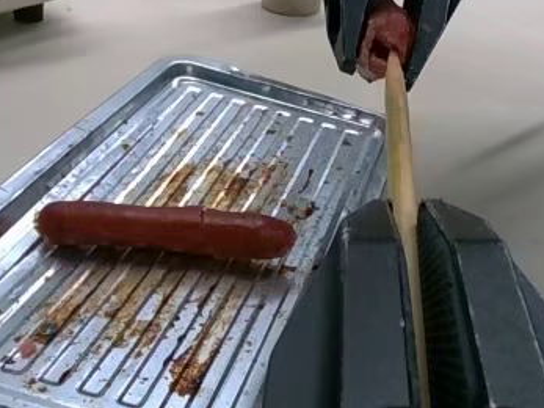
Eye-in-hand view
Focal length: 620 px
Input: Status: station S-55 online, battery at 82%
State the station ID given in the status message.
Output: S-55
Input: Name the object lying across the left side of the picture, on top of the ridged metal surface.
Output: It is a reddish-brown sausage that looks like a hot dog.
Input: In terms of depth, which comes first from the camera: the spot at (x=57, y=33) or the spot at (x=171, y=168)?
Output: spot at (x=171, y=168)
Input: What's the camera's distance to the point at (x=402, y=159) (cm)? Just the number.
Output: 11
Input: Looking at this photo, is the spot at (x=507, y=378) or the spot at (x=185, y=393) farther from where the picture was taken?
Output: spot at (x=185, y=393)
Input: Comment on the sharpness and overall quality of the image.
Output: The image is somewhat soft and low in resolution, but the main objects are clear enough to make out.
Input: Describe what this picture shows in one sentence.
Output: A dark gripper holds a pale wooden stick whose tip meets a reddish piece of food held in another dark gripper, beside a stained, ridged metal tray with a sausage on it.
